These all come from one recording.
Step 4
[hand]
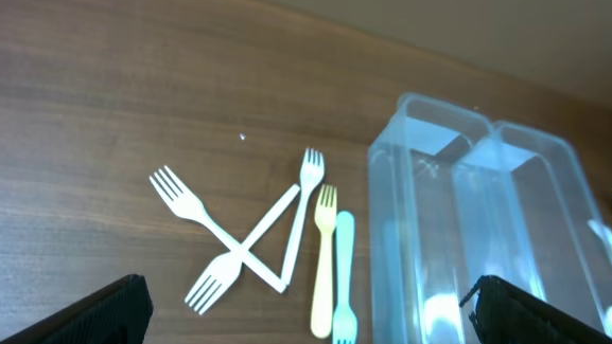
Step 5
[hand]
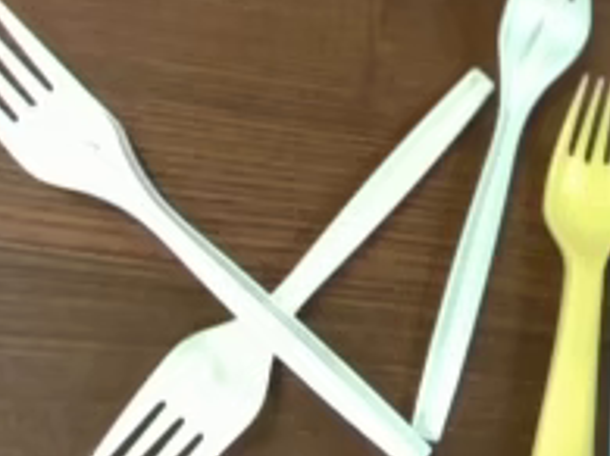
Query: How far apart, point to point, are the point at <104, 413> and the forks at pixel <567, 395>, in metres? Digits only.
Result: 0.128
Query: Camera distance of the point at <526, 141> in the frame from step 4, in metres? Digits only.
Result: 0.451
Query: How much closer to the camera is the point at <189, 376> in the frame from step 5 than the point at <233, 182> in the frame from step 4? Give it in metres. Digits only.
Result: 0.122
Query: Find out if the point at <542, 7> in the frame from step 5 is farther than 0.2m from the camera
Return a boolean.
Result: True
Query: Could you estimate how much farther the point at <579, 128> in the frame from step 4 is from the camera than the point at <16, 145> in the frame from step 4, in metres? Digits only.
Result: 0.346
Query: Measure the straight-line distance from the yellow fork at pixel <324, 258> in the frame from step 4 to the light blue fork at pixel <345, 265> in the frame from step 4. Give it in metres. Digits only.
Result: 0.026
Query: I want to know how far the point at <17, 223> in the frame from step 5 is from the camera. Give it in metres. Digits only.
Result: 0.272
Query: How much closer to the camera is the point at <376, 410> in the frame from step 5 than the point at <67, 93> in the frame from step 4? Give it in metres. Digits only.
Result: 0.095
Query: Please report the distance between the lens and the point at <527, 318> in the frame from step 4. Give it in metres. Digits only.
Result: 0.072
